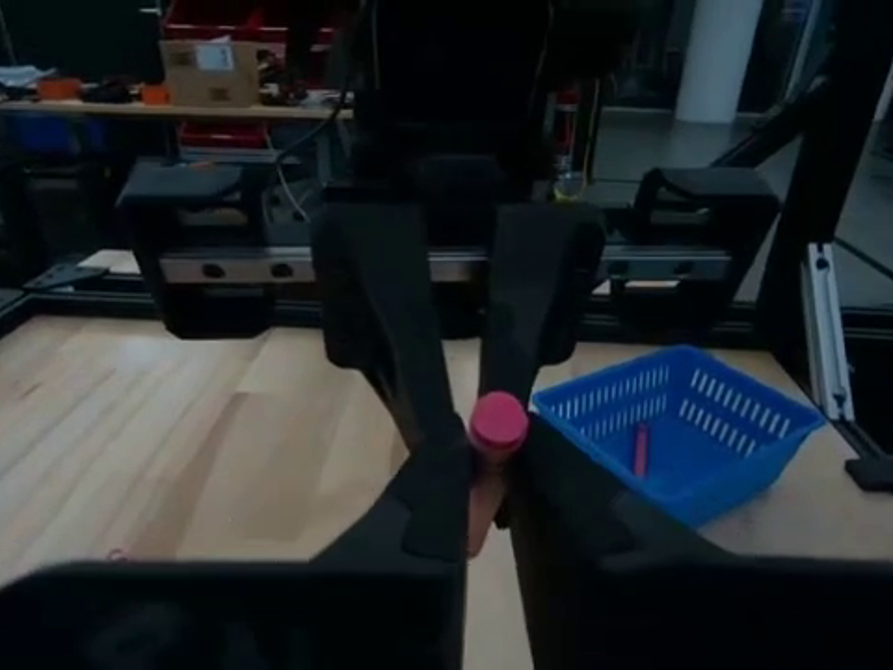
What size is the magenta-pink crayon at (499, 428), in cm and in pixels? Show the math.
Real span ~ 1.0 cm
Edges: (499, 391), (499, 455)
Apparent span = 455 - 391 = 64 px
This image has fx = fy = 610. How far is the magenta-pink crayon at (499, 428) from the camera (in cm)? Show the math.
Distance = focal length * real span / apparent span = 610 * 1.0 / 64 = 9.5 cm
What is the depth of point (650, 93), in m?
5.133
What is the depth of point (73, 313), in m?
0.603
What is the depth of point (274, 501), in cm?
37.8
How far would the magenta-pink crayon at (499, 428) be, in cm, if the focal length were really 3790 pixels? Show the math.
Distance = focal length * real span / apparent span = 3790 * 1.0 / 64 = 59.2 cm
